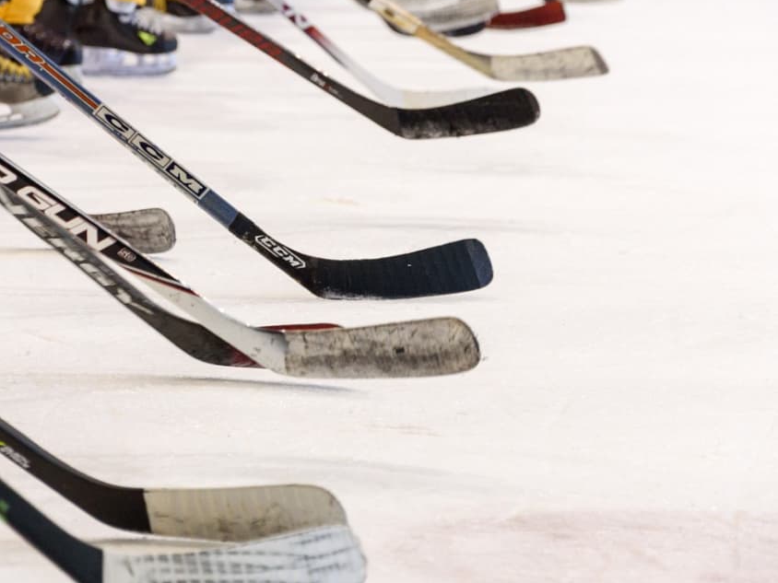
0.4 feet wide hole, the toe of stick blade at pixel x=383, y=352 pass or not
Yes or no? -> Yes.
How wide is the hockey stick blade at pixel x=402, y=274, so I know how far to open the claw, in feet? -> 0.2
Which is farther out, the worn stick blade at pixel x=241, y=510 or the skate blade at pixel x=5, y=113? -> skate blade
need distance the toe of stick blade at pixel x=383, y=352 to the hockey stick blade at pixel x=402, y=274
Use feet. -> 1.4
